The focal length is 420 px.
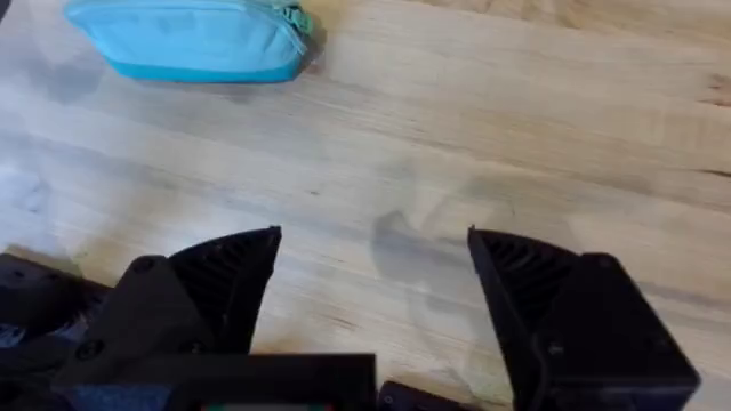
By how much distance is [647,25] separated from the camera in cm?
38.1

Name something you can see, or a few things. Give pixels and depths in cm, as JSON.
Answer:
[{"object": "bag", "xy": [187, 41], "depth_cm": 39.6}]

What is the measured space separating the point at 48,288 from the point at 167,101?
9.86 inches

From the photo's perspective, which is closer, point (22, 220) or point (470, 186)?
point (470, 186)

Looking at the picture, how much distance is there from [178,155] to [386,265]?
26.3cm

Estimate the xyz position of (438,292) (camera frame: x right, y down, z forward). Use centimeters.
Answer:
(6.8, 9.5, 42.3)

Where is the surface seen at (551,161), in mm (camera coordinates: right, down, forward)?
(172, -36, 400)

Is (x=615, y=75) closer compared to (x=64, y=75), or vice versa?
(x=615, y=75)

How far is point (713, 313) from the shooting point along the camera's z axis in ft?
1.240

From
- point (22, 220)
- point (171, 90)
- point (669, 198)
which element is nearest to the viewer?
point (669, 198)

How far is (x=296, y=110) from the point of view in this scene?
44.4 centimetres

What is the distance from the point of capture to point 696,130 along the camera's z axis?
376 millimetres

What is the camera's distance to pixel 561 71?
0.396 metres

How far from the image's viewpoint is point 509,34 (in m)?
0.403

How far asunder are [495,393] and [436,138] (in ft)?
0.856

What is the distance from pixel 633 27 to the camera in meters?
0.383

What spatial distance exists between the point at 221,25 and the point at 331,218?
21.0cm

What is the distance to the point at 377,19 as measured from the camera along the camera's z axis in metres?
0.426
